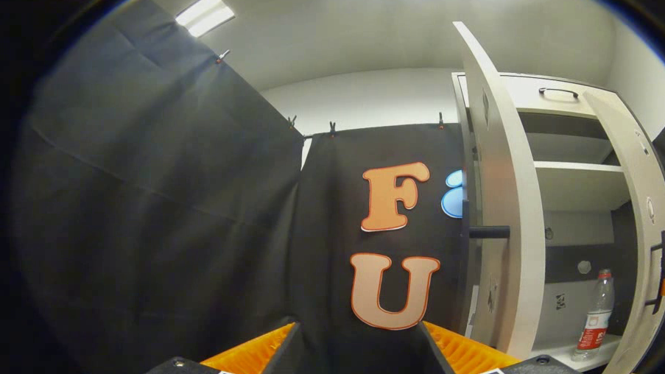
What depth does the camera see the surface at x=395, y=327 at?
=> 640mm
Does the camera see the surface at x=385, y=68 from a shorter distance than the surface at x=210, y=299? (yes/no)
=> no
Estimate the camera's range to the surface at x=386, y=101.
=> 1659mm
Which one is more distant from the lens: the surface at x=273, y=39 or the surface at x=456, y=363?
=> the surface at x=273, y=39
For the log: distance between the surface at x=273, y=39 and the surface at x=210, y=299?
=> 2319mm
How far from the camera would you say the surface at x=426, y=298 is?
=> 647mm
